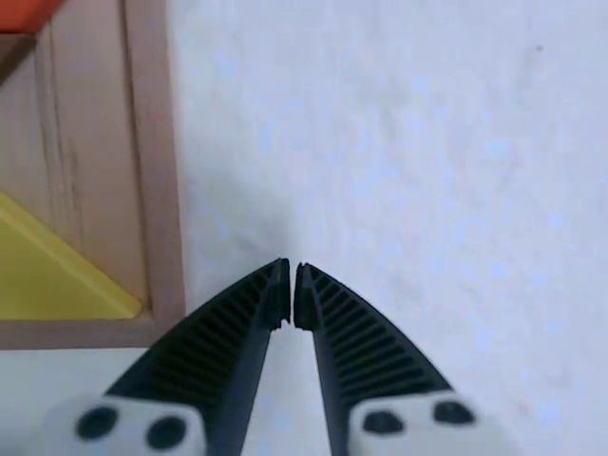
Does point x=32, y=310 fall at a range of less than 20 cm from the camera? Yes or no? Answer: yes
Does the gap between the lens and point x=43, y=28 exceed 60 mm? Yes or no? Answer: yes
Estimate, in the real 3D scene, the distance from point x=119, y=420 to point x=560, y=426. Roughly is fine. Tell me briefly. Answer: Straight-line distance, point x=119, y=420 to point x=560, y=426: 15 cm.
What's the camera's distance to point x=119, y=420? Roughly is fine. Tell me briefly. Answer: Along the camera's viewing axis, point x=119, y=420 is 7 cm out.
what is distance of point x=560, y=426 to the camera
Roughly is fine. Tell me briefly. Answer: Along the camera's viewing axis, point x=560, y=426 is 16 cm out.
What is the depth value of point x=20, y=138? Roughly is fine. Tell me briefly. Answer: The distance between the lens and point x=20, y=138 is 12 cm.
